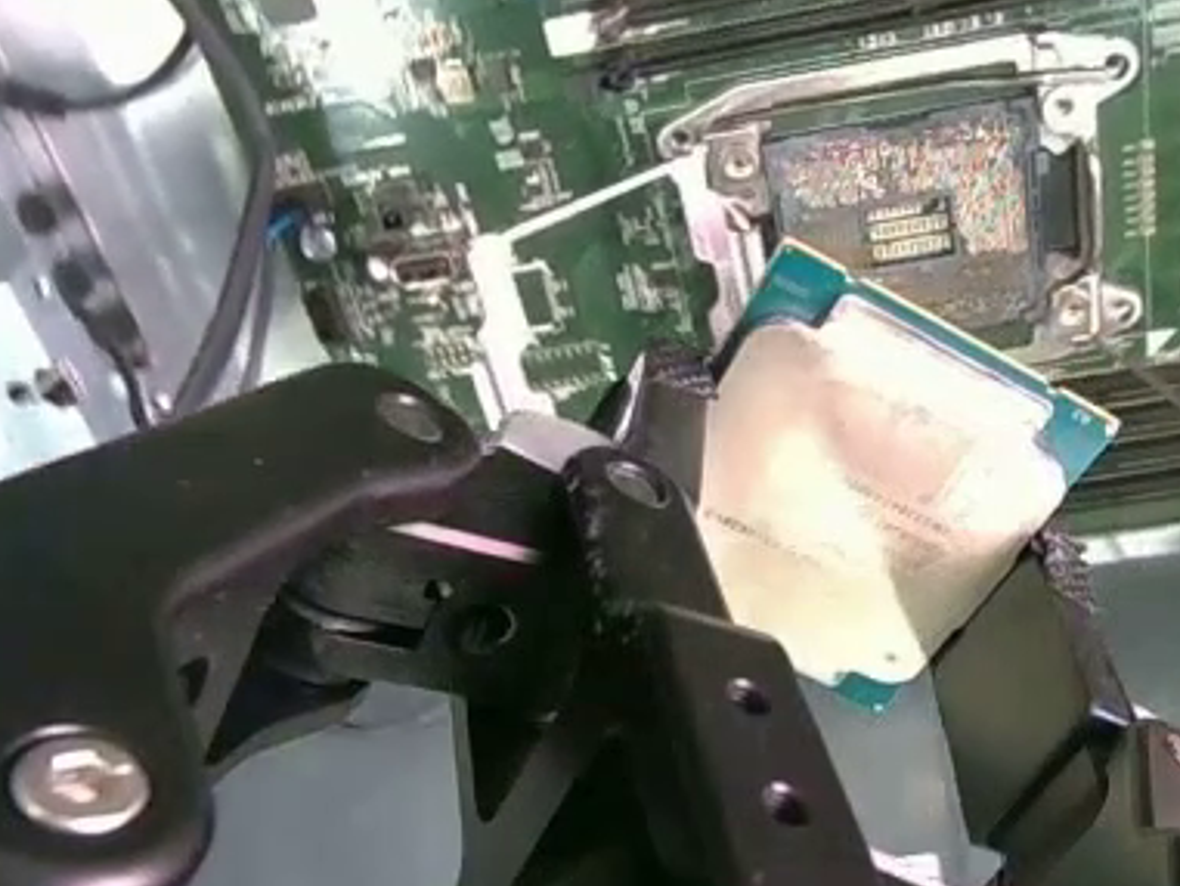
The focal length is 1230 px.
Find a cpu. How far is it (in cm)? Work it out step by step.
Location: (893, 494)
Opposite edges: (711, 405), (1005, 571)
Size in the image = √((1005 − 711)² + (571 − 405)²) = 338 px
Real size ≈ 4.1 cm
Distance from the camera = focal length × real size / size in the image = 1230 × 4.1 / 338 = 14.9 cm
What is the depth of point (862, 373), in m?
0.134
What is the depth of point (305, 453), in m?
0.092
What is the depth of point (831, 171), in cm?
26.6
